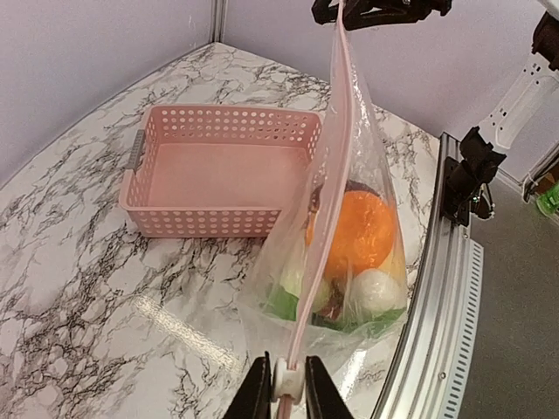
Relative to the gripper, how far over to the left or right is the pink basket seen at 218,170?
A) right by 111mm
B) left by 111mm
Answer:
B
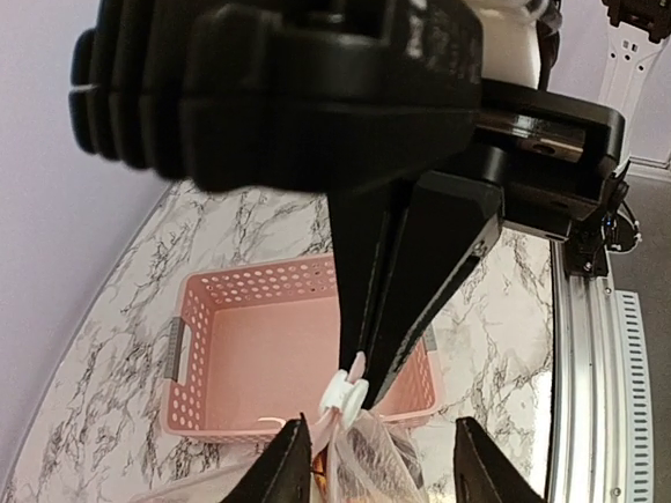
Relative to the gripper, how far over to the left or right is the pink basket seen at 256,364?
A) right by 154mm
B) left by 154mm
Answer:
B
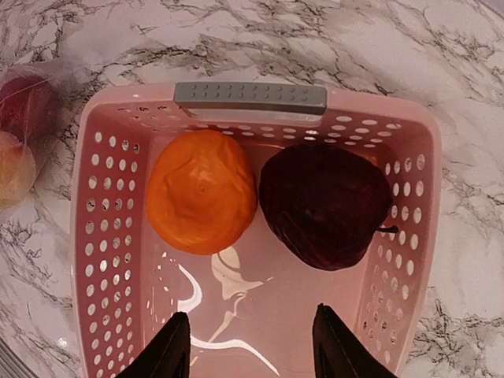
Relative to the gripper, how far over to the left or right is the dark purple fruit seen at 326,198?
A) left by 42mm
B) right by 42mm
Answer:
B
